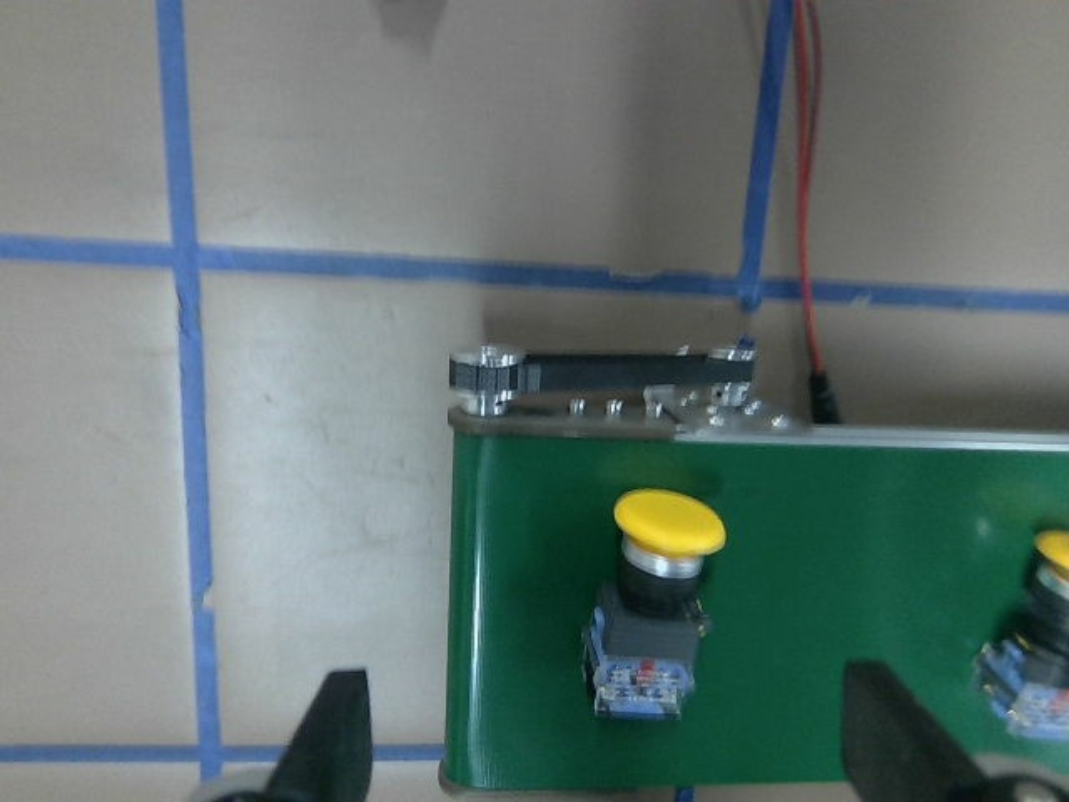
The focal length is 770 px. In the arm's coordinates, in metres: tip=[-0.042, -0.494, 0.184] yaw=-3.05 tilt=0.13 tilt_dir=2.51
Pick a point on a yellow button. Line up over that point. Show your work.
Yellow button: pixel (670, 525)
Spot straight below the gripper: (541, 496)
Offset right in the picture: about 0.043 m
Offset up in the picture: about -0.008 m
Picture right, in the arm's axes = (cos(yaw), sin(yaw)) = (cos(-3.05), sin(-3.05)) = (-0.996, -0.091)
Picture up, in the arm's axes = (-sin(yaw), cos(yaw)) = (0.091, -0.996)
Move = offset right * picture right + offset up * picture up = 0.043 * (-0.996, -0.091) + (-0.008) * (0.091, -0.996) = (-0.044, 0.004) m
Goal = tip + move = (-0.042, -0.494) + (-0.044, 0.004) = (-0.086, -0.490) m
Length of the move = sqrt((-0.044)^2 + 0.004^2) = 0.044 m
Lined up before the move (within 0.02 m)? 0.044 >= 0.02, so no
